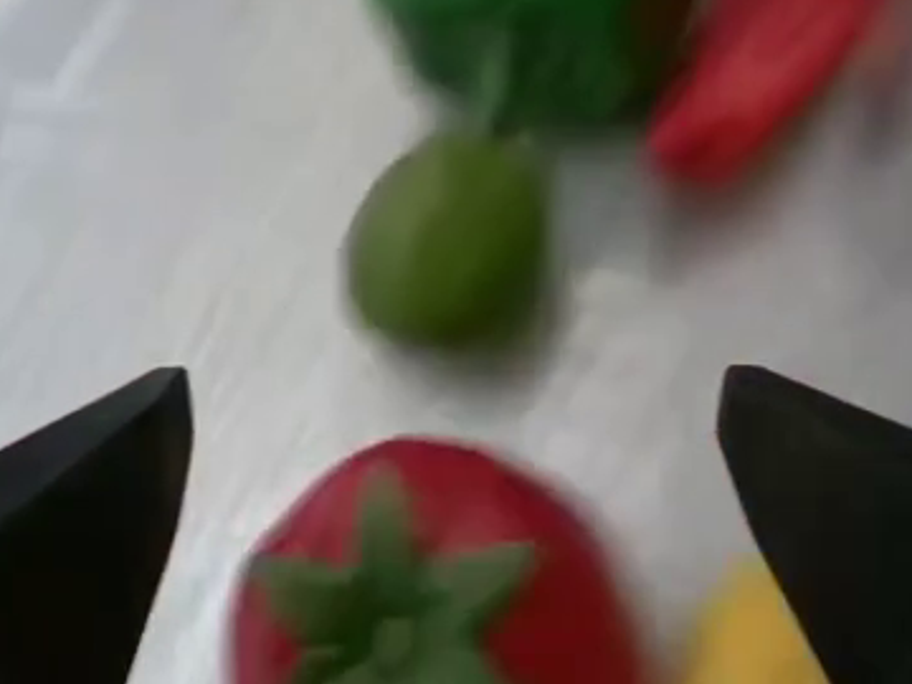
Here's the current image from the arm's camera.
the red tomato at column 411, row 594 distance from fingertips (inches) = 1
